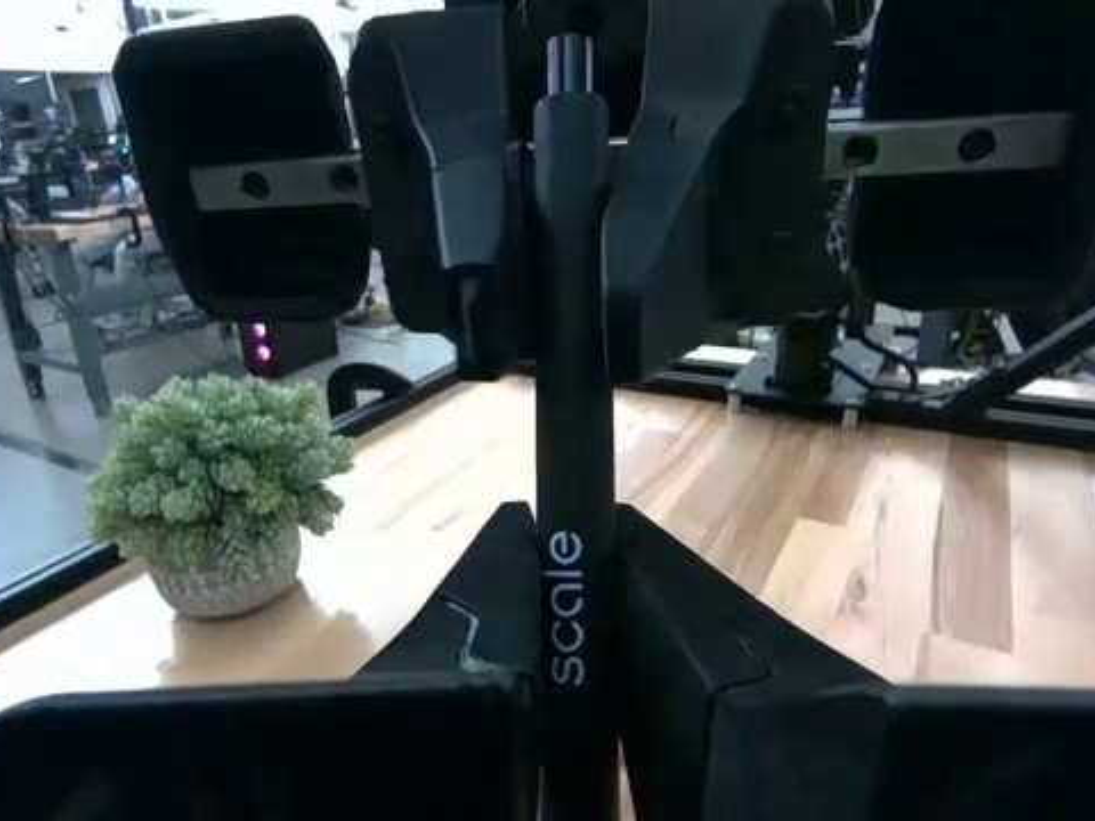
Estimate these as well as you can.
Can I get the width of the green plant at (226, 457)? Tell me briefly. -> The green plant at (226, 457): about 0.129 m.
What's the distance to the green plant at (226, 457) from the camera position? Answer in a sentence. -> The depth is 0.413 m.
